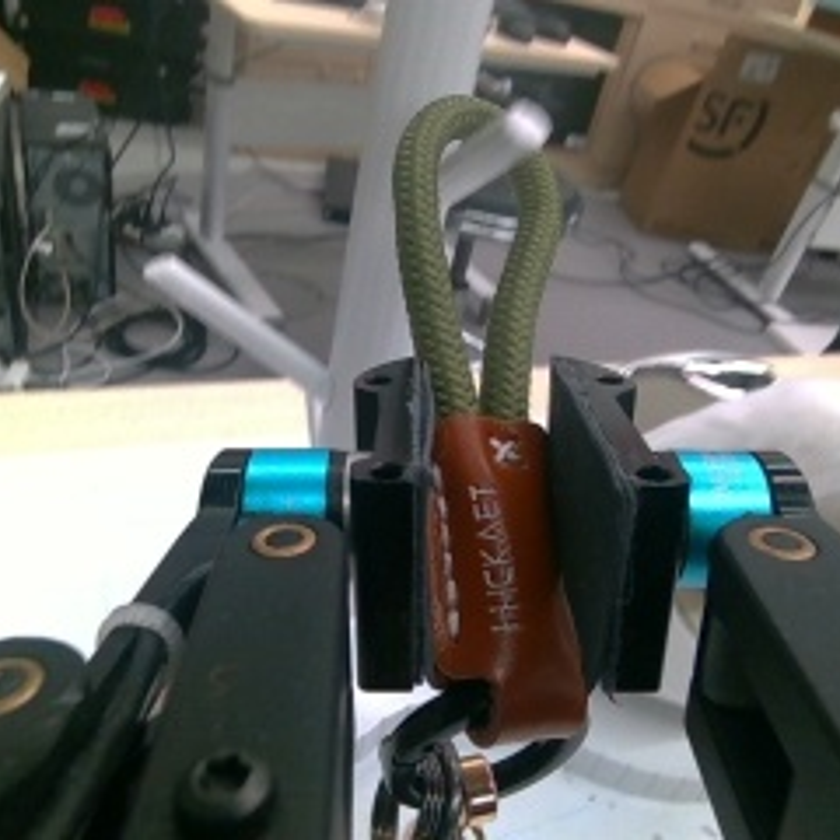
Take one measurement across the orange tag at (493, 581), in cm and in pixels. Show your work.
Actual span: about 4.0 cm
Edges: (467, 418), (519, 739)
Span in the image = sqrt((519 - 467)^2 + (739 - 418)^2) = 325 px
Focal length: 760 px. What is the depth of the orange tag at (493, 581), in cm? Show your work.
Depth = focal length * actual span / span in the image = 760 * 4.0 / 325 = 9.4 cm
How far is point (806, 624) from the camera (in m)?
0.061
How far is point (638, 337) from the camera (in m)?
2.067
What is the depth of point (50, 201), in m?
1.443
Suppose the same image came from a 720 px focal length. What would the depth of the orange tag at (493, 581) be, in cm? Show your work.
Depth = focal length * actual span / span in the image = 720 * 4.0 / 325 = 8.9 cm
